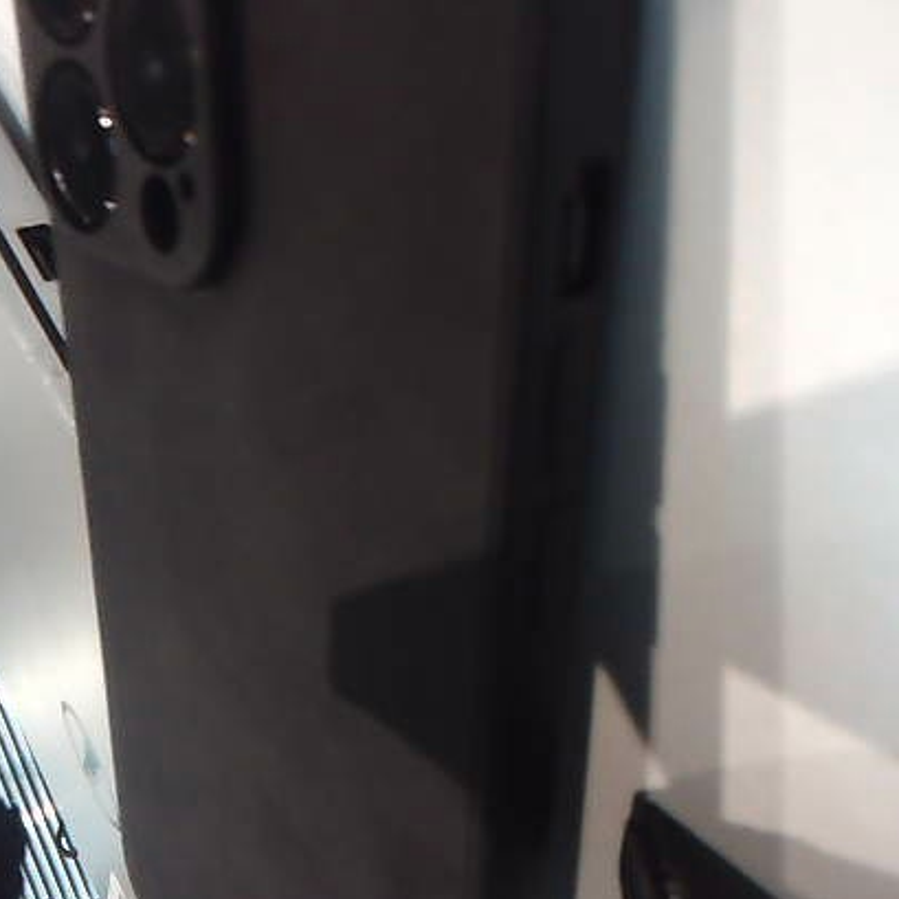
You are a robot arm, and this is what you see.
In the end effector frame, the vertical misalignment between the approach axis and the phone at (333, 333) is 4 centimeters up.
